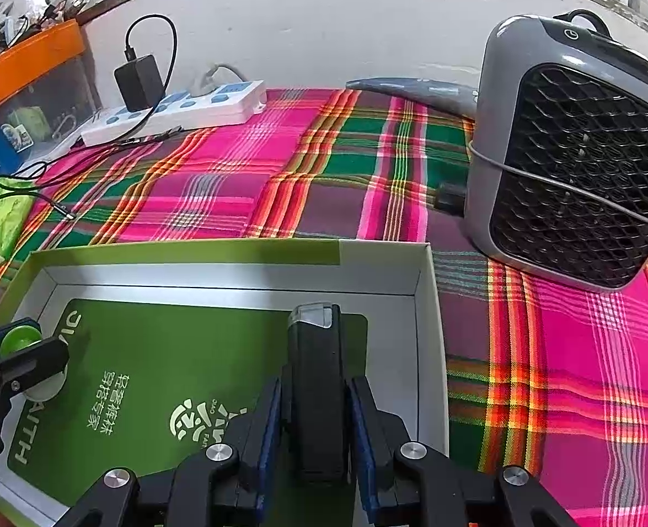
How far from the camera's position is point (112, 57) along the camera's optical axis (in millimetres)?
452

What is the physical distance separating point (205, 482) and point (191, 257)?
4.43 inches

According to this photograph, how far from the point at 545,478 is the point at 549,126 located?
141mm

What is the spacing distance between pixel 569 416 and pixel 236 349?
15.6cm

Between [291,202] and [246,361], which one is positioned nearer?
[246,361]

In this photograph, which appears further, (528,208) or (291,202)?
(291,202)

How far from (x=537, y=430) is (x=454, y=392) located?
0.043 metres

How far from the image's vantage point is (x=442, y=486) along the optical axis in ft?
0.195

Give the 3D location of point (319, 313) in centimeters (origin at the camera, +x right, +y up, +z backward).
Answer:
(-0.2, -1.8, -12.4)

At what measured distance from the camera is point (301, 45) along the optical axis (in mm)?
435

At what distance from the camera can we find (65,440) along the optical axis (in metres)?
0.113

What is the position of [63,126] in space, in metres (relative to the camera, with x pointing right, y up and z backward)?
(-0.456, 0.264, -0.437)

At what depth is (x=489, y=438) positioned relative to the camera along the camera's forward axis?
11.1 centimetres

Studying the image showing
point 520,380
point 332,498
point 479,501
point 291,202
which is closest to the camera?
point 479,501

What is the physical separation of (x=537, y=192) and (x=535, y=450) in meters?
0.109

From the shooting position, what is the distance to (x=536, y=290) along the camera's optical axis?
15.6 cm

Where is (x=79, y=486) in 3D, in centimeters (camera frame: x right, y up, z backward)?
(-11.2, -9.8, -9.8)

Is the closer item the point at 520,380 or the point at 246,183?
the point at 520,380

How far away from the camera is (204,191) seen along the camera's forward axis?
8.95 inches

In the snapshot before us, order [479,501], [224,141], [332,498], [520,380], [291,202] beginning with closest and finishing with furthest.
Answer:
[479,501], [332,498], [520,380], [291,202], [224,141]

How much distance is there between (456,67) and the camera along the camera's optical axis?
41.5 cm

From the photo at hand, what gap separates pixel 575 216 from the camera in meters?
0.122

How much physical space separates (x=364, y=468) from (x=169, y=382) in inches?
4.04
